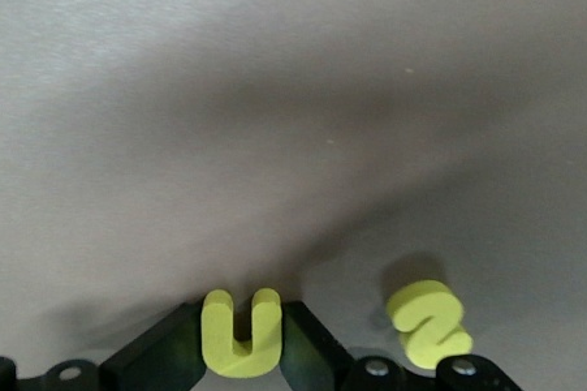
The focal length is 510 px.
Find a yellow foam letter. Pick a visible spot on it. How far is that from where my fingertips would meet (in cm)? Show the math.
Where the fingertips would meet: at (241, 321), depth ≈ 16.4 cm
Yellow foam letter: at (233, 359), depth ≈ 14.1 cm
Ahead = object depth − fingertip depth = 14.1 − 16.4 = -2.3 cm
Right of the fingertips ≈ -0.1 cm
Down from the fingertips ≈ 0.2 cm
Total distance = √(ahead² + right² + down²) = √((-2.3)² + (-0.1)² + 0.2²) = 2.3 cm
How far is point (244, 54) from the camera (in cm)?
13.4
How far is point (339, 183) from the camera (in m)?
0.142
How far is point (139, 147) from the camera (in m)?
0.137
